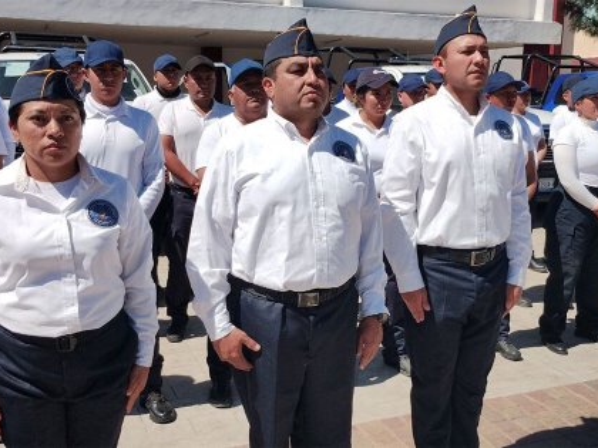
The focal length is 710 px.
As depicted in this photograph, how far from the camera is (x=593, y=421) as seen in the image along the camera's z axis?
4.17m

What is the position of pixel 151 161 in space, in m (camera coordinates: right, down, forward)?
(-0.90, -0.38, 4.34)

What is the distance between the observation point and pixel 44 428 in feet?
8.17

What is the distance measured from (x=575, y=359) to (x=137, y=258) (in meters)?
3.87

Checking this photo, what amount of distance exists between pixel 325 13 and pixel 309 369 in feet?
38.7

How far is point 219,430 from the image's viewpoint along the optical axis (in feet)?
13.4

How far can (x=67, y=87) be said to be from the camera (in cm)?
244

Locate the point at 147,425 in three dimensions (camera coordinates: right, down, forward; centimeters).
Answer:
(-88, 118, 415)

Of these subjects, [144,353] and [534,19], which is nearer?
[144,353]

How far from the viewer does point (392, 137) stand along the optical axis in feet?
11.2

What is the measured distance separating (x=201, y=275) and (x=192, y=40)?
519 inches

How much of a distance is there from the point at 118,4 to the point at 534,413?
33.5 ft

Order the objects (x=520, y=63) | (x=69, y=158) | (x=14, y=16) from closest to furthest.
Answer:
(x=69, y=158), (x=14, y=16), (x=520, y=63)

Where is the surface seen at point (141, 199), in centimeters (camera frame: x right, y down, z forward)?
(-93, -14, 423)

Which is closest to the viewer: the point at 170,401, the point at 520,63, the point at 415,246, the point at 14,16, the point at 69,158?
the point at 69,158

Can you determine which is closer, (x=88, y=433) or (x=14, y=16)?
(x=88, y=433)

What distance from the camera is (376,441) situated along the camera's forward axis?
393 centimetres

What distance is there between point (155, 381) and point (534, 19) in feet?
47.7

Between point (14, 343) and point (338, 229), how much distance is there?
1.21m

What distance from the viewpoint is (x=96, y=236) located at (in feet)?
8.00

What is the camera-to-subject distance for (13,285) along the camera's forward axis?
96.1 inches

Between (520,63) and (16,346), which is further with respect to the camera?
(520,63)

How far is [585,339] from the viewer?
569cm
